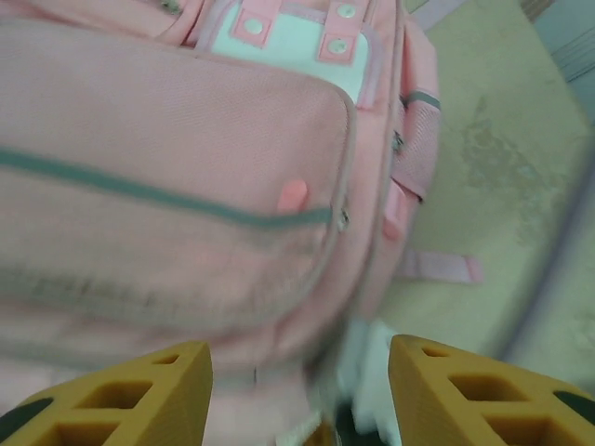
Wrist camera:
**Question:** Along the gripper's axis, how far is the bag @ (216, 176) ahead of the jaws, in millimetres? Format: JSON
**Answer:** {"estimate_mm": 128}

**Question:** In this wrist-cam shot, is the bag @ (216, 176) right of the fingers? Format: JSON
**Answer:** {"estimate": false}

